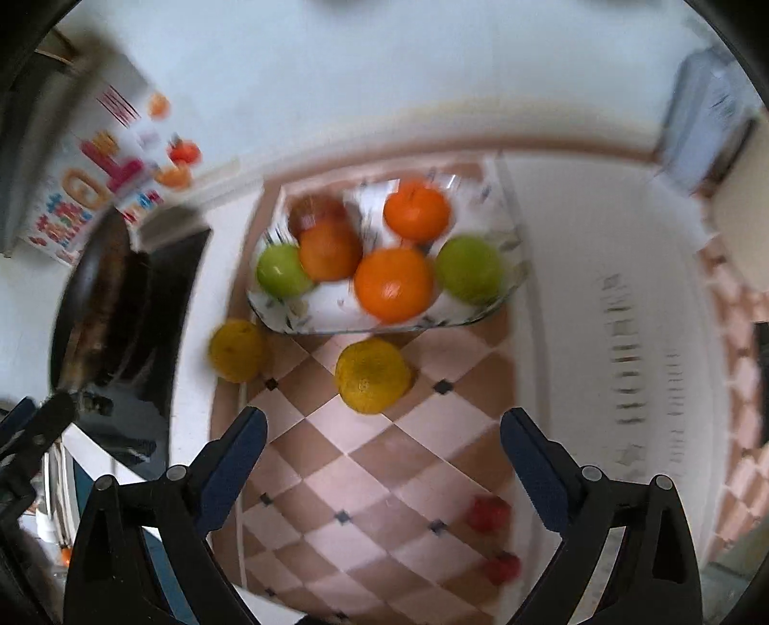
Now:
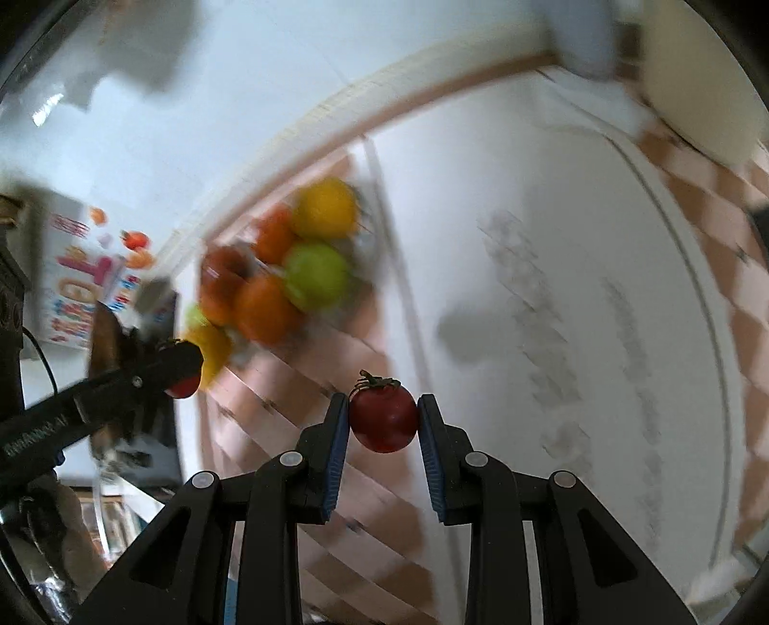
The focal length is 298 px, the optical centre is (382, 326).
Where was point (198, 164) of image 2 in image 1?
[312, 98]
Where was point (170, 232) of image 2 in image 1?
[229, 158]
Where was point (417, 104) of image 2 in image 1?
[549, 146]
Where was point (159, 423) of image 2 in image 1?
[145, 370]
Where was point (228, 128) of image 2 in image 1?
[368, 77]
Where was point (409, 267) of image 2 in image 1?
[542, 295]
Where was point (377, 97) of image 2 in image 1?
[519, 123]
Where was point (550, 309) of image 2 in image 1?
[637, 364]
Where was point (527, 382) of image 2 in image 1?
[616, 414]
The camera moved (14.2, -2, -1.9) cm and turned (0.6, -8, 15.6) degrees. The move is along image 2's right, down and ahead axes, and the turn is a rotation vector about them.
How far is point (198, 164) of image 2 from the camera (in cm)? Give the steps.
Same point in image 1: (312, 98)
Lens distortion: too large to triangulate
Depth ~ 31.7 cm
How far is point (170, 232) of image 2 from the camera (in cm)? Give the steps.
Same point in image 1: (229, 158)
Lens distortion: too large to triangulate
Depth ~ 42.1 cm
